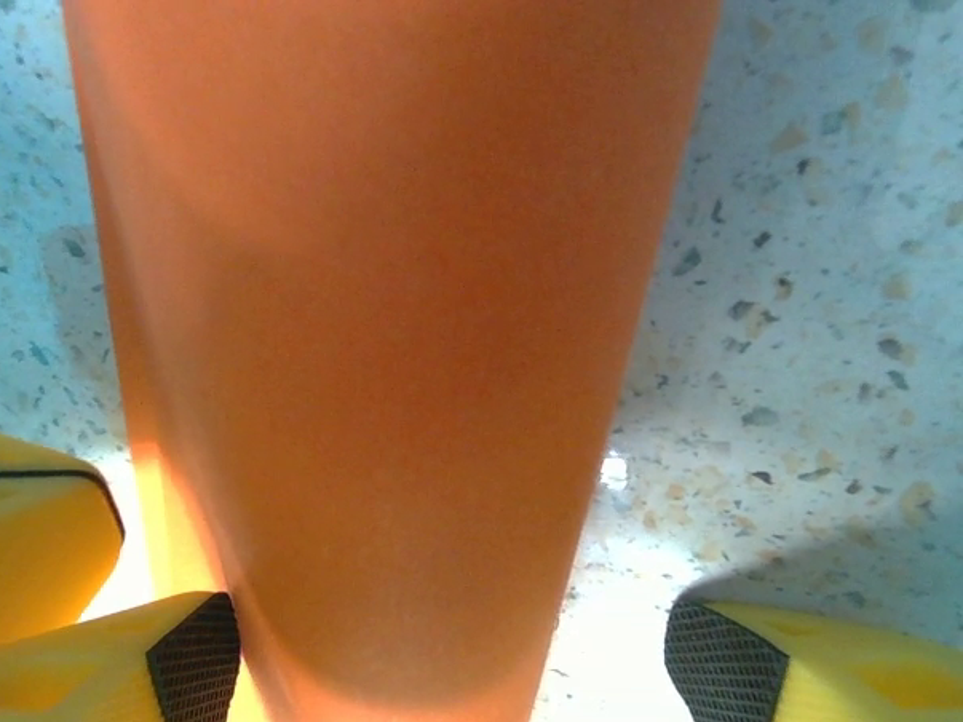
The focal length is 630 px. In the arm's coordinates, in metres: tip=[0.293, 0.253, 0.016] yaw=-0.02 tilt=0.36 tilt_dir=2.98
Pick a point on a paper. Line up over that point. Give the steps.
Paper: at (388, 320)
Spot straight below the gripper: (463, 622)
Gap right in the image ≈ -0.007 m
Gap up in the image ≈ 0.048 m
Image right, in the arm's axes = (cos(yaw), sin(yaw)) = (cos(-0.02), sin(-0.02)) = (1.000, -0.020)
Image up, in the arm's axes = (-sin(yaw), cos(yaw)) = (0.020, 1.000)
Move = gap right · image right + gap up · image up = -0.007 · (1.000, -0.020) + 0.048 · (0.020, 1.000) = (-0.006, 0.048) m
Target = tip + move = (0.293, 0.253) + (-0.006, 0.048) = (0.287, 0.301) m
Distance to move = √((-0.006)² + 0.048²) = 0.048 m
Lined up before the move (within 0.02 m)? 0.048 ≥ 0.02, so no
